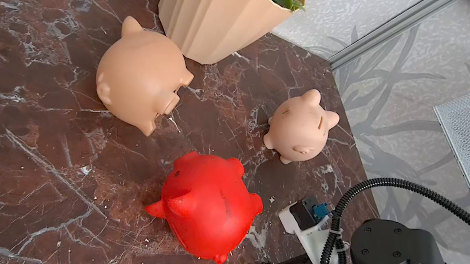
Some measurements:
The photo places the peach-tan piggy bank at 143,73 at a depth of thirty-four centimetres.
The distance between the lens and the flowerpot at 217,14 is forty-three centimetres.
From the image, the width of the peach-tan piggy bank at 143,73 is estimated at ten centimetres.
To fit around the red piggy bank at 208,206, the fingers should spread eleven centimetres.
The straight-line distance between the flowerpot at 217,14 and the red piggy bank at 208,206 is twenty-six centimetres.
